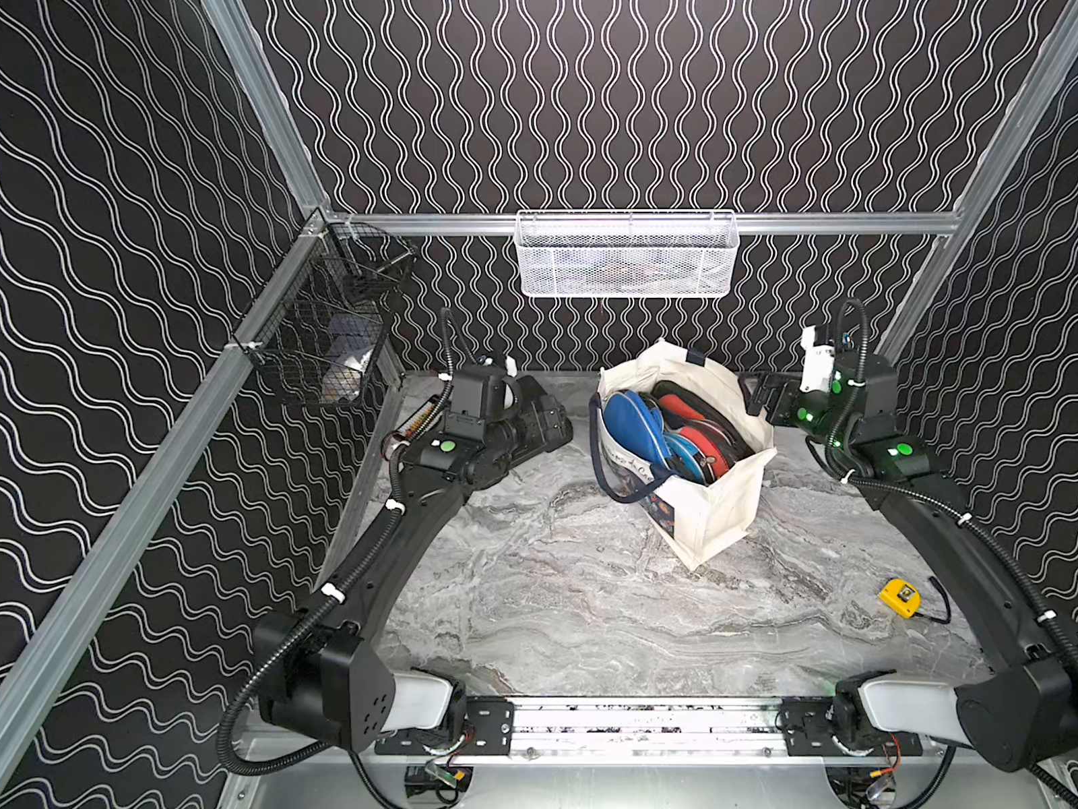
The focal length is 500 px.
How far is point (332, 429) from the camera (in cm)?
101.7
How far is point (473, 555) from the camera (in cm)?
94.1
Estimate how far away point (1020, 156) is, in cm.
83.3
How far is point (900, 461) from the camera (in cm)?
53.3
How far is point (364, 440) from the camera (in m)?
1.134
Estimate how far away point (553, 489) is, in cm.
102.6
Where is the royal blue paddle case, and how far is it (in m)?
(630, 415), 0.859 m
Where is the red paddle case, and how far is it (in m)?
(717, 437), 0.883 m
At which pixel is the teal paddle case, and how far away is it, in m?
(686, 462), 0.848 m
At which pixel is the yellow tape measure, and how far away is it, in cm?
(897, 597), 85.3 cm
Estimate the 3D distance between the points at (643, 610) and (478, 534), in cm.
34.3
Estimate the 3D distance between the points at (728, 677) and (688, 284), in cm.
67.3
